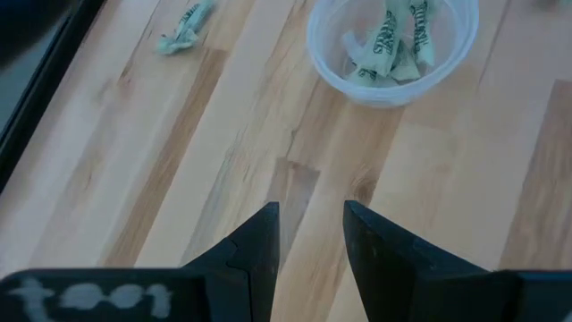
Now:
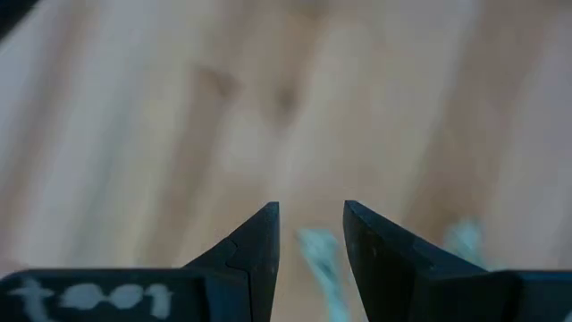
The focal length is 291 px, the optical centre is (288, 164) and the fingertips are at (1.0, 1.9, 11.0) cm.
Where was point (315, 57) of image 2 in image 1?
[388, 159]
